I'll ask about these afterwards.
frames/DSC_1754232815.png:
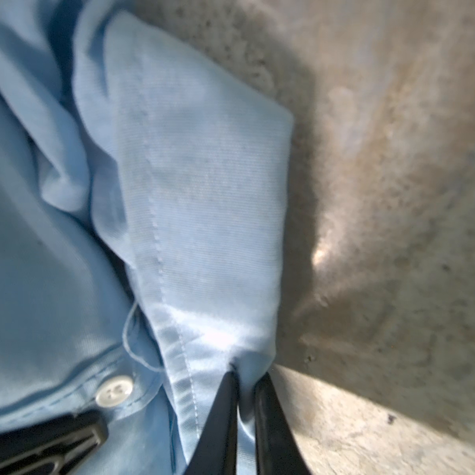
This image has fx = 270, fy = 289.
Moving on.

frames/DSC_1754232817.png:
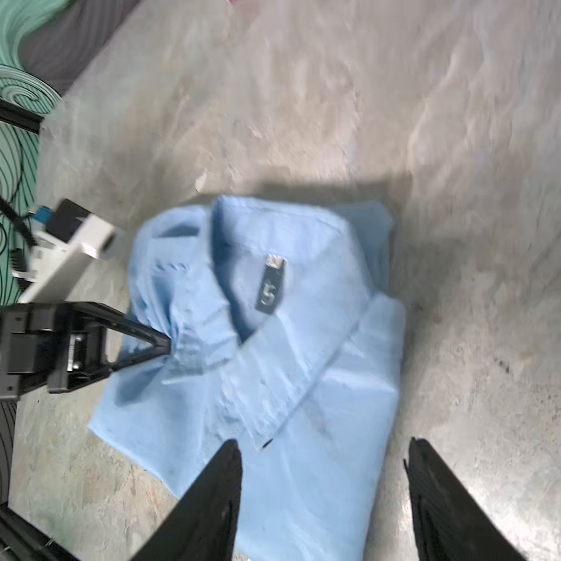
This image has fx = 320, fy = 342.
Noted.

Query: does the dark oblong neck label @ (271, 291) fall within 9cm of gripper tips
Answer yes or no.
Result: no
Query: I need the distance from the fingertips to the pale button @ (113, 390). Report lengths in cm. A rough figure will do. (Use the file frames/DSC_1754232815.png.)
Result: I estimate 4cm.
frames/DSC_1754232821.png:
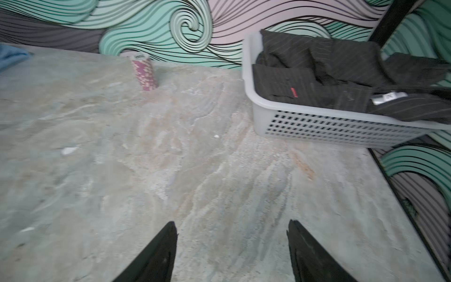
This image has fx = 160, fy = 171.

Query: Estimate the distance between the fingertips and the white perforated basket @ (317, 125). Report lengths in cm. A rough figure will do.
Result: About 23cm.
